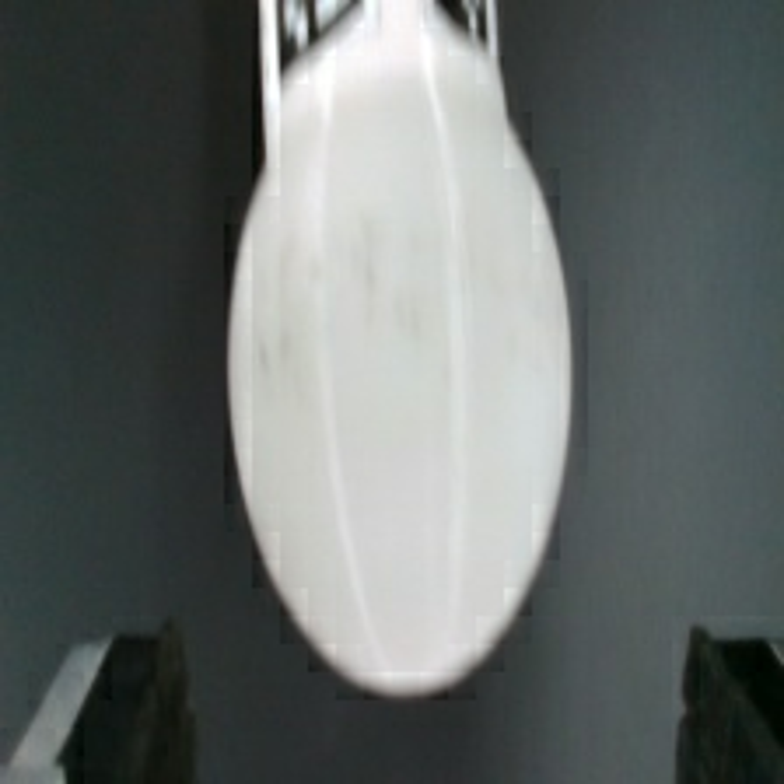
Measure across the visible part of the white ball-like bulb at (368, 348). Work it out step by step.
True size ~ 5.3 cm
Endpoints: (229, 348), (568, 348)
Apparent size = 568 - 229 = 339 px
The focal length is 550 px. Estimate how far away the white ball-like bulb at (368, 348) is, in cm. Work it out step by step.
Distance = focal length * true size / apparent size = 550 * 5.3 / 339 = 8.6 cm
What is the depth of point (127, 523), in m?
0.127
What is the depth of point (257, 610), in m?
0.128
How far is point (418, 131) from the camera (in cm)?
8.2
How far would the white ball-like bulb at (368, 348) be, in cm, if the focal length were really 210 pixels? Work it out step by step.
Distance = focal length * true size / apparent size = 210 * 5.3 / 339 = 3.3 cm
